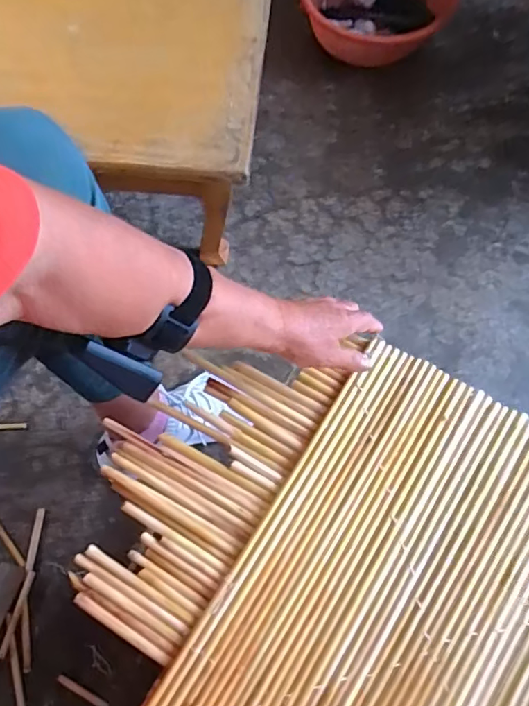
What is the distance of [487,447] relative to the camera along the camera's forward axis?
52.1 centimetres

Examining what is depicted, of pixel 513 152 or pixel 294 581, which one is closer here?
pixel 294 581

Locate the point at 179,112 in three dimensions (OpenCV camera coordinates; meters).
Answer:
(-0.112, -0.299, 0.687)

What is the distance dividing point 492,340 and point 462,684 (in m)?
0.55

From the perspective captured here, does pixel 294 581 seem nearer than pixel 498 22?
Yes

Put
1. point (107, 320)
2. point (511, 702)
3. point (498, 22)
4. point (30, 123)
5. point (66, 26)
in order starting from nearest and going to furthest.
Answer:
point (107, 320), point (30, 123), point (511, 702), point (66, 26), point (498, 22)

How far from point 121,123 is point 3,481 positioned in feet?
1.72

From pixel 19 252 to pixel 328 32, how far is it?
967mm

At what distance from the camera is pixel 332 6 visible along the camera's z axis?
1.13 meters

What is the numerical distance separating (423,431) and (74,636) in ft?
1.67

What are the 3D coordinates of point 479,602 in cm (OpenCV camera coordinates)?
(18.0, 21.5, 45.6)

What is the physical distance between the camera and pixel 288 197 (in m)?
0.96

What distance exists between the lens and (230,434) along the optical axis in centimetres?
51.6

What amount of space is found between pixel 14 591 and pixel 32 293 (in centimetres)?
53.5

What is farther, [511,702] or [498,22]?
[498,22]

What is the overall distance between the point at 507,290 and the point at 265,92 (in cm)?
56.5

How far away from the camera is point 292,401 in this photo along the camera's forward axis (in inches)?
20.78

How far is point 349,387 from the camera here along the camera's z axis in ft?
1.75

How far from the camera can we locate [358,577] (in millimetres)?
459

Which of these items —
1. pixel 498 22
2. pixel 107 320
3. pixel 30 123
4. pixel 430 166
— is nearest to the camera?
pixel 107 320

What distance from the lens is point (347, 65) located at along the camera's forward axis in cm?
108.4

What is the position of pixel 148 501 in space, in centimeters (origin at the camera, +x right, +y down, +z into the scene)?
(-11.3, 14.3, 48.2)

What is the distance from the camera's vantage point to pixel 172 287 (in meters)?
0.36
